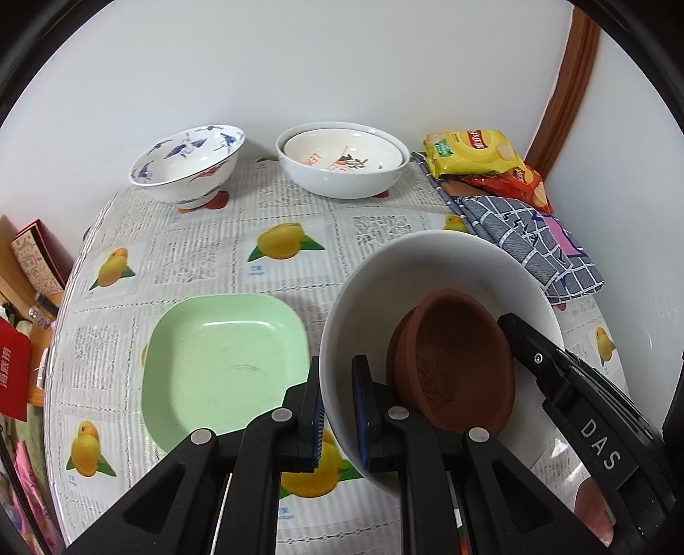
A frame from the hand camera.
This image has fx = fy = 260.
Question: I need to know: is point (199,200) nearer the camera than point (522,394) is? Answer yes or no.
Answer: No.

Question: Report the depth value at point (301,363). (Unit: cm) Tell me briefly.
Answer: Looks like 20.4 centimetres.

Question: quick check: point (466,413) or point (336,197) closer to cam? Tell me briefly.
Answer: Point (466,413) is closer to the camera.

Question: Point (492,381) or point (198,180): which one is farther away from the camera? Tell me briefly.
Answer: Point (198,180), it's more distant.

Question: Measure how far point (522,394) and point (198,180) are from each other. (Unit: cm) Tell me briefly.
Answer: Estimated: 37.3 centimetres.

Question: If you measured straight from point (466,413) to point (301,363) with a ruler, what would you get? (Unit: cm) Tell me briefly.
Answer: It comes to 13.3 centimetres.

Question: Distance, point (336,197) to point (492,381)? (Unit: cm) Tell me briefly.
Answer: Roughly 29.6 centimetres.

